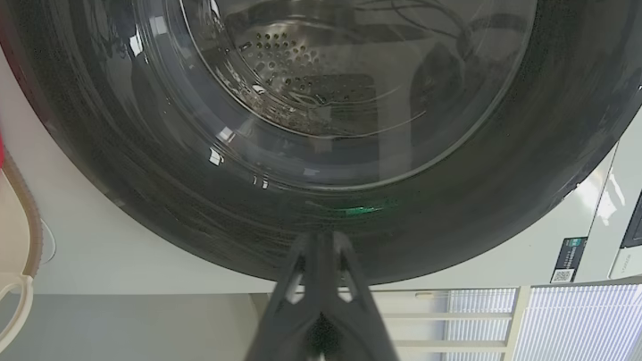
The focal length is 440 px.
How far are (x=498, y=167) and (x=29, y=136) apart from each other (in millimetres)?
447

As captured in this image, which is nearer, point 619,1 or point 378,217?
point 619,1

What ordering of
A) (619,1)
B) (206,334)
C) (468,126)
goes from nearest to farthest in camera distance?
1. (619,1)
2. (468,126)
3. (206,334)

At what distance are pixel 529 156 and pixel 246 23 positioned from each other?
26.9 centimetres

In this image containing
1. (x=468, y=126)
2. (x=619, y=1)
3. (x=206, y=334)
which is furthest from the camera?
(x=206, y=334)

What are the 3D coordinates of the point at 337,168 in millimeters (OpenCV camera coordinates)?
(17, -11, 425)

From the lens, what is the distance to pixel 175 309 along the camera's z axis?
1.10 m

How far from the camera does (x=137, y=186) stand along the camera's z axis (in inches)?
15.74

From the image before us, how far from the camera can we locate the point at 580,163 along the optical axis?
35.2cm

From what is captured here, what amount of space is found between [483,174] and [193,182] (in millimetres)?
265

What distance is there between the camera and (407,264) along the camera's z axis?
1.373ft

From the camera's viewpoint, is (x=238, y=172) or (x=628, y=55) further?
(x=238, y=172)

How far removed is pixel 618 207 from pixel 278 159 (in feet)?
1.15

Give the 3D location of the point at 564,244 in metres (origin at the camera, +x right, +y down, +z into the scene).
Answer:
(0.265, 0.070, 0.462)

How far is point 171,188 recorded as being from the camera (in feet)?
1.32

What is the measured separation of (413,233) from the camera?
16.27 inches

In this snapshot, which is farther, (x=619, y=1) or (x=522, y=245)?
(x=522, y=245)

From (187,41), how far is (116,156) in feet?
0.39

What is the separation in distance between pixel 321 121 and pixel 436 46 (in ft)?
0.40

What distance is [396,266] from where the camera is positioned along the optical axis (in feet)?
1.38

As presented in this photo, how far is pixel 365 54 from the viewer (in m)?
0.39

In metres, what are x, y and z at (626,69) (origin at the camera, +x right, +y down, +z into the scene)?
(0.218, -0.079, 0.306)

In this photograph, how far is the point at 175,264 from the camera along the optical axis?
0.51 meters
